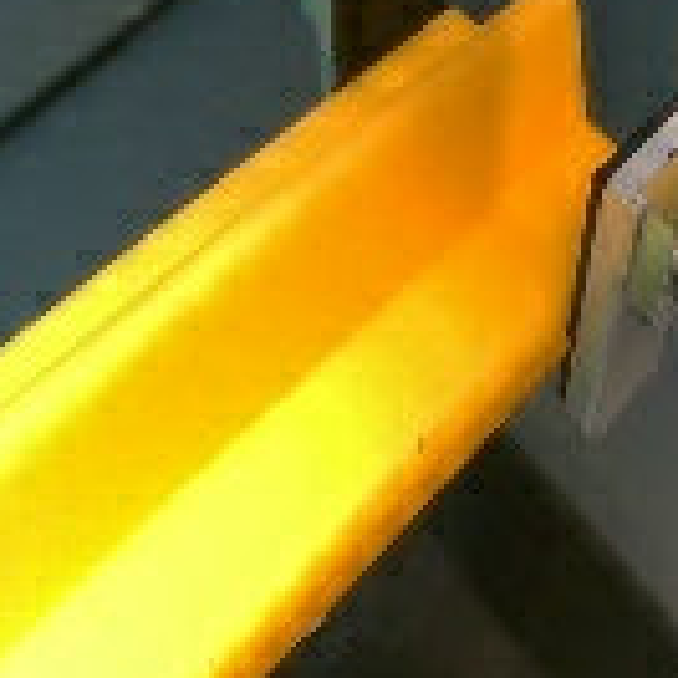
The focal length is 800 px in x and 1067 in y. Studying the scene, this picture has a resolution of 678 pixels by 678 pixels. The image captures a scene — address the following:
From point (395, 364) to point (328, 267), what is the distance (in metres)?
0.02

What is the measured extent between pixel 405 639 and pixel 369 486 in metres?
0.16

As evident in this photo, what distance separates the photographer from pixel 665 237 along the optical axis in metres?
0.10

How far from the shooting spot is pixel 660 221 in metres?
0.10

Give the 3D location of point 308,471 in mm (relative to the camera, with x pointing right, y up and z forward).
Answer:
(-4, -15, 120)

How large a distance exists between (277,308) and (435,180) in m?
0.03

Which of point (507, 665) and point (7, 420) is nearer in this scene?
point (7, 420)

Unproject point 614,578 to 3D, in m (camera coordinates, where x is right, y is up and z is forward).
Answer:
(0.085, -0.056, 0.237)

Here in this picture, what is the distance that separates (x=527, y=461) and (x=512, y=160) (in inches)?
5.10

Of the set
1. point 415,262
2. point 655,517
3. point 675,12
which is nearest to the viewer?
point 415,262

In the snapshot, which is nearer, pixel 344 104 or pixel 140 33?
pixel 344 104

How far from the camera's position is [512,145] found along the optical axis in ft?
0.47

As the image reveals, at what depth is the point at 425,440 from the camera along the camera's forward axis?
0.12 meters

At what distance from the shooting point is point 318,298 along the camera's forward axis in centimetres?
12.8

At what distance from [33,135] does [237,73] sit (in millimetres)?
95

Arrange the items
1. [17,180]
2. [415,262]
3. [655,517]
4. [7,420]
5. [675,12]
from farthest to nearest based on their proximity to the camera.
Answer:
[17,180] > [675,12] > [655,517] > [415,262] > [7,420]

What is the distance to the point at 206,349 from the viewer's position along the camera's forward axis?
117 mm

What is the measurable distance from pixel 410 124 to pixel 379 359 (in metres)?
0.03

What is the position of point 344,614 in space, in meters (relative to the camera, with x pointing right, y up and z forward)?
(0.002, -0.071, 0.271)

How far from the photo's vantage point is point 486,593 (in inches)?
10.49

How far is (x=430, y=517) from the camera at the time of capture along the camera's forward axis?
279mm

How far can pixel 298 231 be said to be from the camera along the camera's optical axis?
0.12 m

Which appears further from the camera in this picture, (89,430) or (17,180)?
(17,180)
